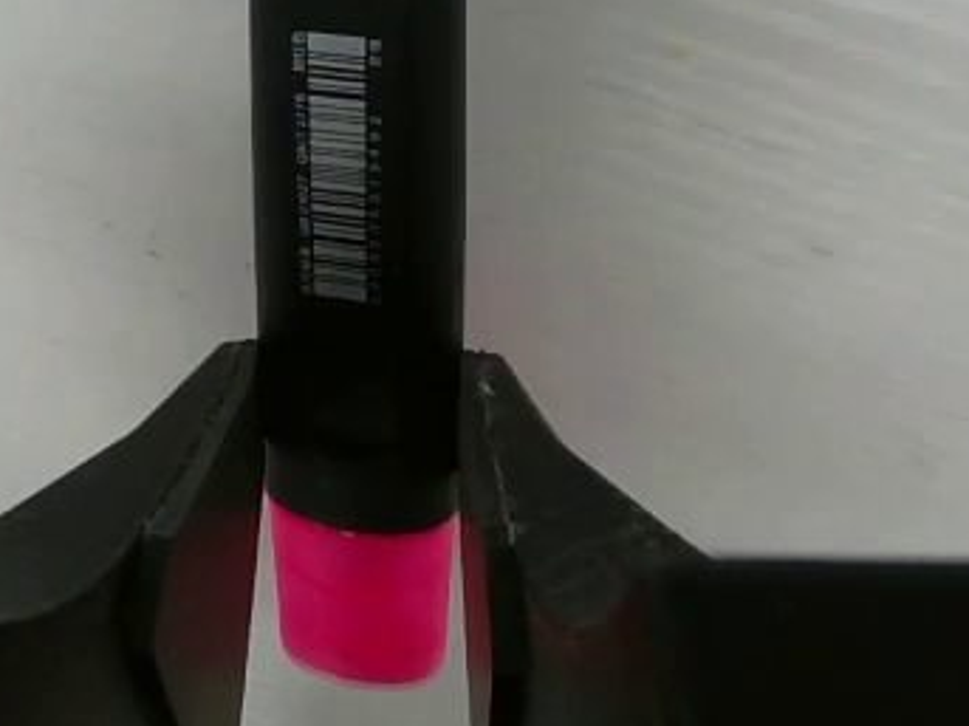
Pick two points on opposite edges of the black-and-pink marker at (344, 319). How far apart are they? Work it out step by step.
Real size: about 2.4 cm
Edges: (261, 319), (461, 319)
Size in the image = 461 - 261 = 200 px
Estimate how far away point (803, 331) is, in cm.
17.4
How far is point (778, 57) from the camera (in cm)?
15.6
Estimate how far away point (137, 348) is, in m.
0.200
